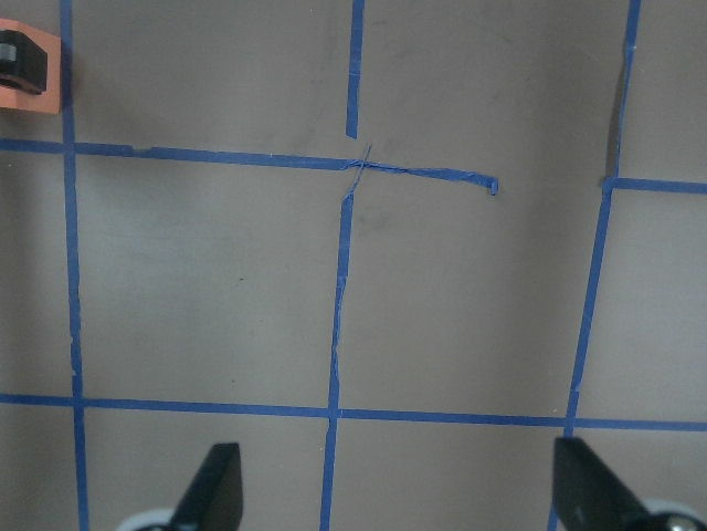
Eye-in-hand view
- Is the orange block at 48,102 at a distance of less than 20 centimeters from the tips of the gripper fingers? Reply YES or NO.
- NO
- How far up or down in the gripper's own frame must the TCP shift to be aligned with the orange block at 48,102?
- 16.3 centimeters up
